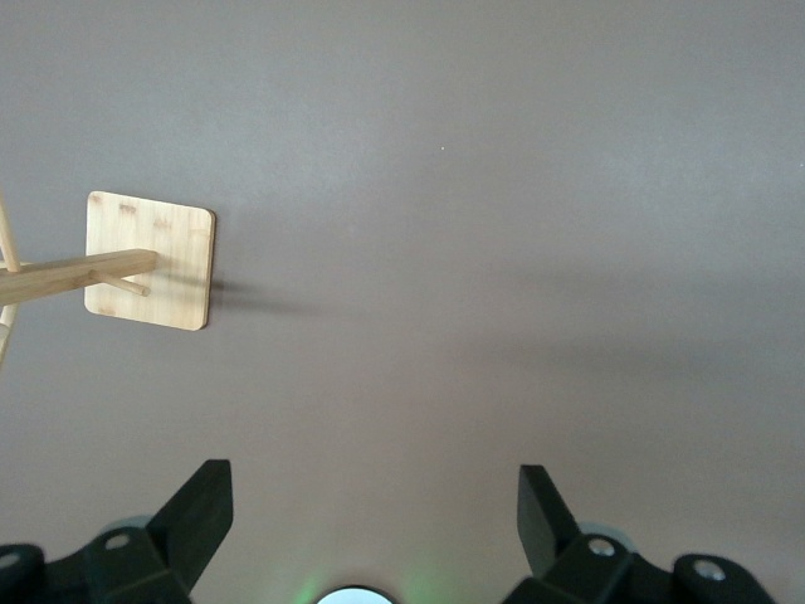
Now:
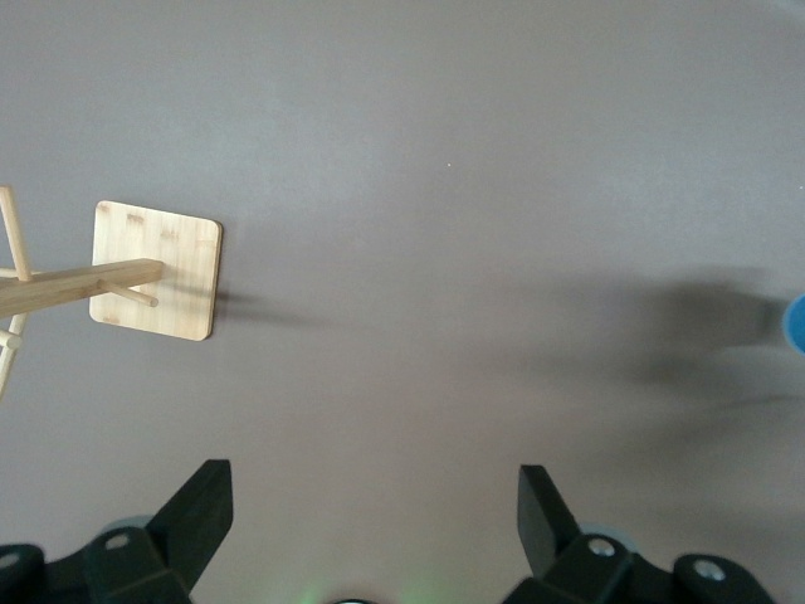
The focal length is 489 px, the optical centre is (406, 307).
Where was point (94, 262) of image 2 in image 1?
[88, 252]
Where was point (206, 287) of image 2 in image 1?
[201, 276]
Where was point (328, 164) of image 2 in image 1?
[321, 149]
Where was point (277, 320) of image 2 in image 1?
[272, 308]
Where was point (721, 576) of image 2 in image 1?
on the gripper
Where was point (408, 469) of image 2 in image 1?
[406, 456]
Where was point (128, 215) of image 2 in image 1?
[120, 205]
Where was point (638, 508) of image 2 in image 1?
[638, 492]
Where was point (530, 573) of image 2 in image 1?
on the gripper
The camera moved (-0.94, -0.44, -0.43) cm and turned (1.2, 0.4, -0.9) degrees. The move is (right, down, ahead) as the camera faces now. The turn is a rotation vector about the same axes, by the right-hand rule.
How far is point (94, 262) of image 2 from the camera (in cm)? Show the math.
Same point in image 1: (88, 252)
Lens distortion: small
With the camera's turn undone = (88, 252) rotated by (-1.2, -0.4, 0.9) degrees = (85, 257)
Parallax in x = 85 − 94 = -9 px, too small to triangulate
Depth by eye ≈ 62.5 cm
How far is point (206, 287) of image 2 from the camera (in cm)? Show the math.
Same point in image 1: (201, 276)
Lens distortion: small
With the camera's turn undone = (201, 276) rotated by (-1.2, -0.4, 0.9) degrees = (198, 283)
Parallax in x = 198 − 206 = -8 px, too small to triangulate
Depth by eye ≈ 62.7 cm
